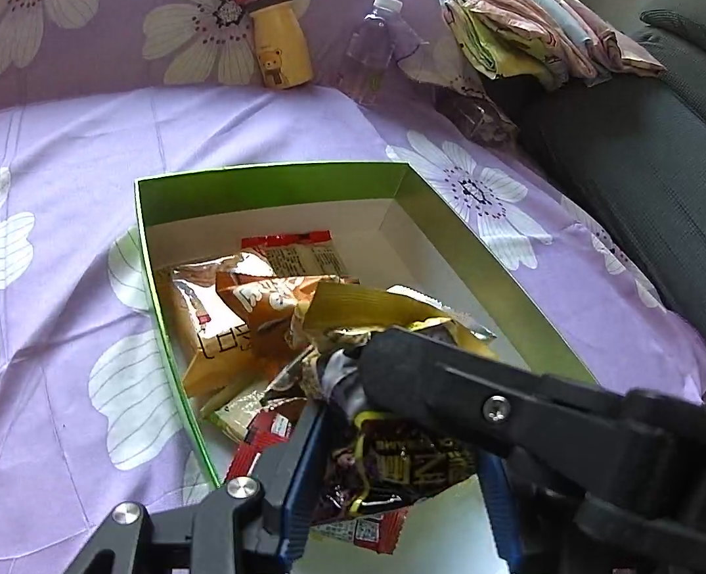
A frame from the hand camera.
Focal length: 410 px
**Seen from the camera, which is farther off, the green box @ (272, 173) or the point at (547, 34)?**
point at (547, 34)

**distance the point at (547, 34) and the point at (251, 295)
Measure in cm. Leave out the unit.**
67.3

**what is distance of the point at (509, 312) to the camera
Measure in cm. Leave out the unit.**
24.4

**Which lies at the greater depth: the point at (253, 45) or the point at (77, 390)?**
point at (253, 45)

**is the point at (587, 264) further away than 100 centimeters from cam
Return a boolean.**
False

